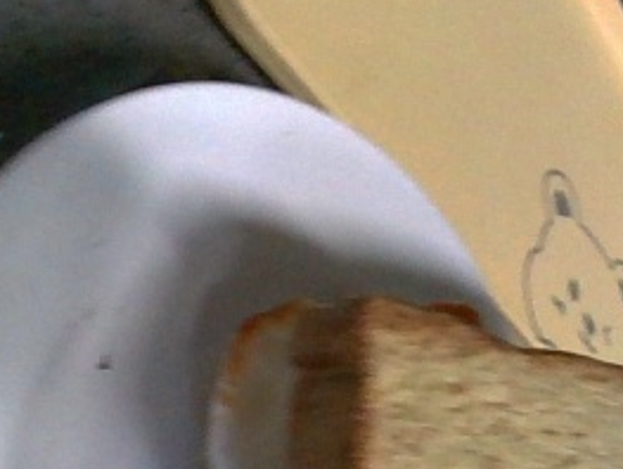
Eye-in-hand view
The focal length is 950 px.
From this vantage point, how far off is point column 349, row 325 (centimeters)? 15.8 cm from the camera.
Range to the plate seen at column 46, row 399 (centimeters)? Roughly 15.8 cm.
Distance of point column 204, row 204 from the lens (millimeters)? Close to 187 mm.
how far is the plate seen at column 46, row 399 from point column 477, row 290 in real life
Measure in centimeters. That's roughly 12.6 cm.
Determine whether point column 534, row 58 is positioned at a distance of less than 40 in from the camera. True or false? true
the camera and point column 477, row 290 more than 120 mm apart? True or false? true
